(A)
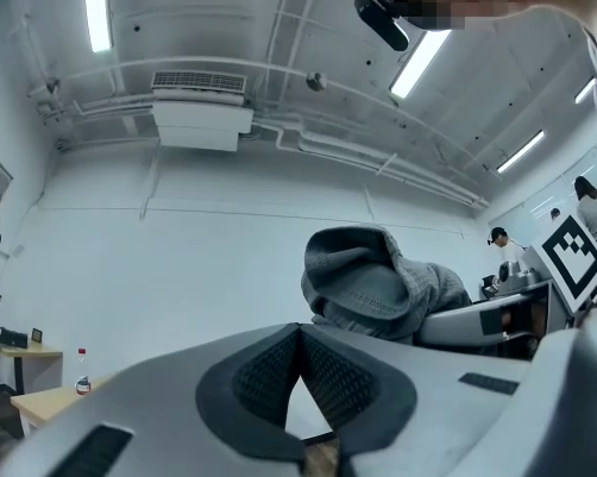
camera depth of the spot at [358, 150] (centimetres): 193
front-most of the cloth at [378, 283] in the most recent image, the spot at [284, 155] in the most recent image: cloth at [378, 283] in the most recent image
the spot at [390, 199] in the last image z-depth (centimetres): 268
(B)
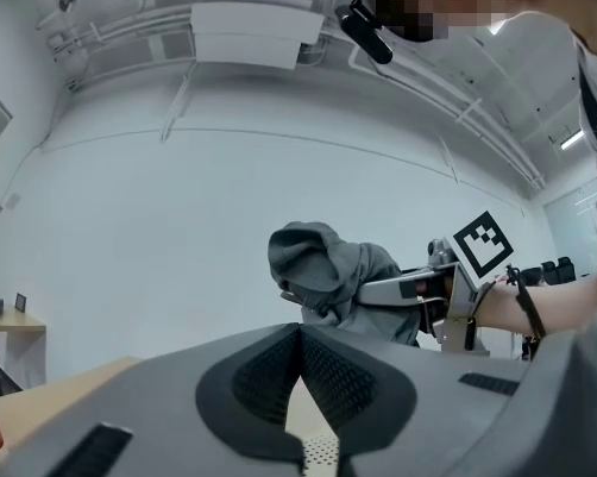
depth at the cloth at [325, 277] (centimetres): 18
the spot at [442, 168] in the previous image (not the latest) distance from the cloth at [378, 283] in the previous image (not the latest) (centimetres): 417
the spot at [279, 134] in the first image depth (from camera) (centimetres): 171
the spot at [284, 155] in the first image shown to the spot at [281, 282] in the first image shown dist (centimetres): 175
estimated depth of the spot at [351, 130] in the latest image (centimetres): 137
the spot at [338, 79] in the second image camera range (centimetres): 161
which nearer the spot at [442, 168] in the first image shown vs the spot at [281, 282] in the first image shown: spot at [281, 282] in the first image shown
